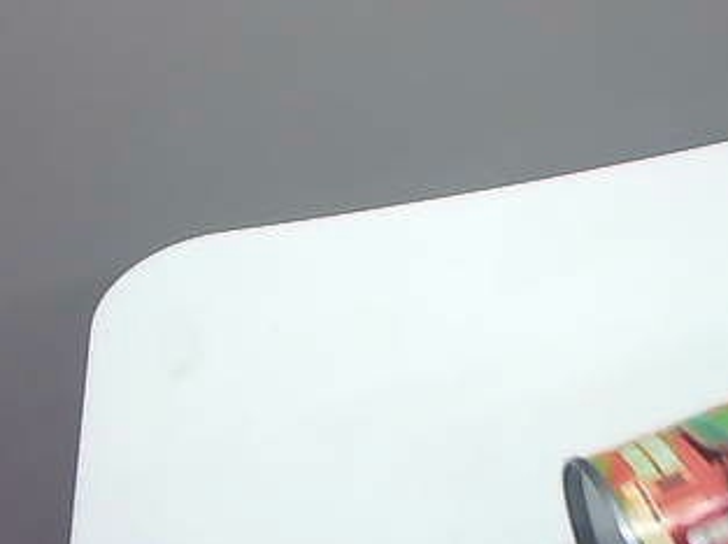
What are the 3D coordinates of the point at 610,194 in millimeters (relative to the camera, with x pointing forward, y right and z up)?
(461, 110, 35)

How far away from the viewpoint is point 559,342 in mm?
396

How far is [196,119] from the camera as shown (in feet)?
2.734

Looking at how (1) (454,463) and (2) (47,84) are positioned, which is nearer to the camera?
(1) (454,463)

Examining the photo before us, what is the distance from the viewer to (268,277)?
1.532ft

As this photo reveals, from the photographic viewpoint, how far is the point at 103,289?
0.929 m

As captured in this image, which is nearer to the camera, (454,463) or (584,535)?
(584,535)

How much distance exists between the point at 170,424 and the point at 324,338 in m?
0.066

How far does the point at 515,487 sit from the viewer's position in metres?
0.350

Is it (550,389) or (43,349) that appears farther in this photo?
(43,349)

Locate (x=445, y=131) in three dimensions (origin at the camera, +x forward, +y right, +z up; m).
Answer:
(0.866, 0.067, 0.116)

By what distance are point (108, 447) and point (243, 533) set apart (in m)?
0.073

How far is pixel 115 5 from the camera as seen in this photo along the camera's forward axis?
2.507 ft

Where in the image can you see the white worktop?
(329,410)

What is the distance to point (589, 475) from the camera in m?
0.269

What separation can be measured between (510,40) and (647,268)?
44.0 centimetres

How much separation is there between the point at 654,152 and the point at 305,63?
0.318 m

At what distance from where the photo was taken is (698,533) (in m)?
0.247
